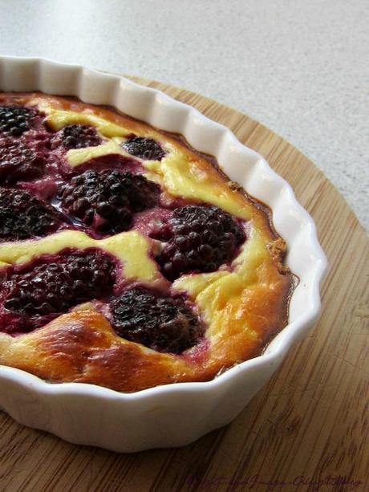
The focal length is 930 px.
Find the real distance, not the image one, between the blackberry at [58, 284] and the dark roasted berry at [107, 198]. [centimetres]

I get 3.1 cm.

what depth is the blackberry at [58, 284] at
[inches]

About 8.8 in from the camera.

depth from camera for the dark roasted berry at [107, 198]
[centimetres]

Depth: 24.4 cm.

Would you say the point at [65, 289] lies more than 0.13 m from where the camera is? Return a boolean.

true

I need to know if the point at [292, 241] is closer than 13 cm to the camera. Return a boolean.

false

